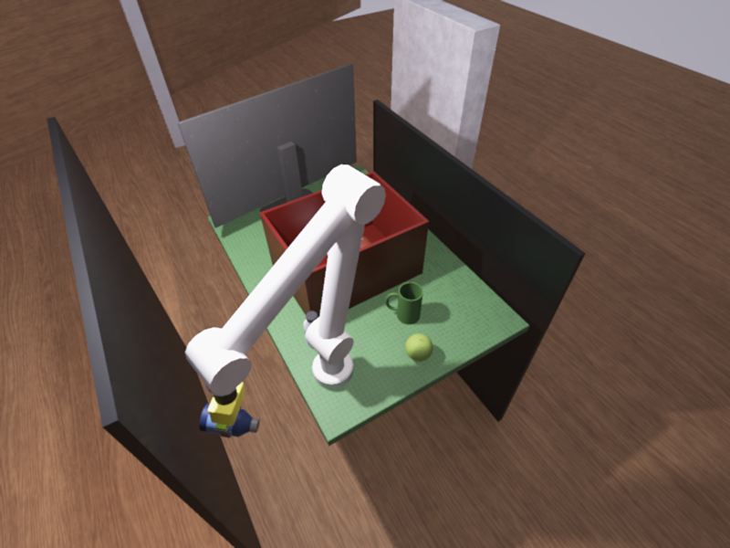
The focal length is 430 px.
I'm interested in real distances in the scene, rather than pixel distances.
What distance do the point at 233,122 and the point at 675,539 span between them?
2.030 metres

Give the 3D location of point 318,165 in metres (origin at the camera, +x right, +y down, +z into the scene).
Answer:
(-0.169, -0.397, 1.584)

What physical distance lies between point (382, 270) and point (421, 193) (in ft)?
1.620

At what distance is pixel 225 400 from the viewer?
84.0 cm

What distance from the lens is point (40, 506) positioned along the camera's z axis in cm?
161.4

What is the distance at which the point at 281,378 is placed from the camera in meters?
1.962

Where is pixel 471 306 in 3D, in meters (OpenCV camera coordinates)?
(0.323, 0.098, 1.311)

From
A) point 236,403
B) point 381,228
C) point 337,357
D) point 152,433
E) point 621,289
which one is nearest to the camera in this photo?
point 152,433

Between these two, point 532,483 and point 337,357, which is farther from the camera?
point 532,483

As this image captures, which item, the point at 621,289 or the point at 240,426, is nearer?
the point at 240,426

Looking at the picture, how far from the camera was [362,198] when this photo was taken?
2.529 ft

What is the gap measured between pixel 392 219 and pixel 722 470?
1610 millimetres

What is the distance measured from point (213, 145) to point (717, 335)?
2396 mm

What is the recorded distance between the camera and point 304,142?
4.861 feet

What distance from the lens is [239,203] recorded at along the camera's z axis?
145.0cm

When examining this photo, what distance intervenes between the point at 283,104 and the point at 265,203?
344 millimetres

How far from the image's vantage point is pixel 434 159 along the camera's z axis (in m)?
1.477

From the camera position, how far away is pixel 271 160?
4.707ft

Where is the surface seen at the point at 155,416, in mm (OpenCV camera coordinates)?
(-395, 268, 814)

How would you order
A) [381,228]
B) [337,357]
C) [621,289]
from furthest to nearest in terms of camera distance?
1. [621,289]
2. [381,228]
3. [337,357]

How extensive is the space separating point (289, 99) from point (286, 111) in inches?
1.59

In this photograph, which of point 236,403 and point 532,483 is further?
point 532,483

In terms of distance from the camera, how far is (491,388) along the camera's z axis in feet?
5.737
